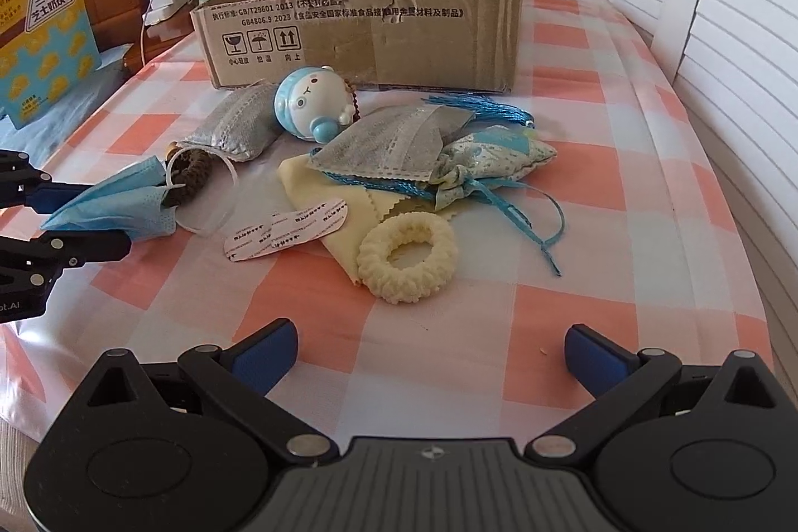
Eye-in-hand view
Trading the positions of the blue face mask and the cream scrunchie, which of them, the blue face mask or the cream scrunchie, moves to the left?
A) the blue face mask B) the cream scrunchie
B
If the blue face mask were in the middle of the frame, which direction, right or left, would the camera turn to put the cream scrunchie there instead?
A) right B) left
A
